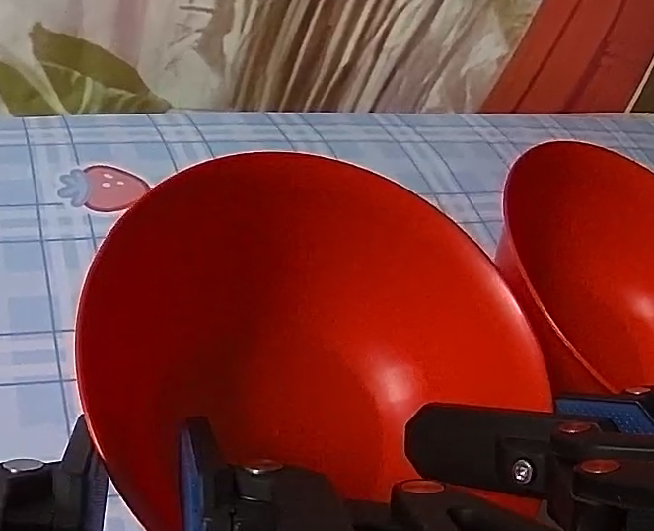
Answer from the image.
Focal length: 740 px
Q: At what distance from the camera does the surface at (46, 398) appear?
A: Maybe 17.4 centimeters.
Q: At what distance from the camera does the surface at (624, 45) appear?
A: Maybe 38.3 centimeters.
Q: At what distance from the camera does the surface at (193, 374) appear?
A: Maybe 17.1 centimeters.
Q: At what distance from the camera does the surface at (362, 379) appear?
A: Maybe 19.4 centimeters.
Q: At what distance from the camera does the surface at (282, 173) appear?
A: Maybe 18.3 centimeters.
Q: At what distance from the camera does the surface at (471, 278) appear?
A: Maybe 18.9 centimeters.
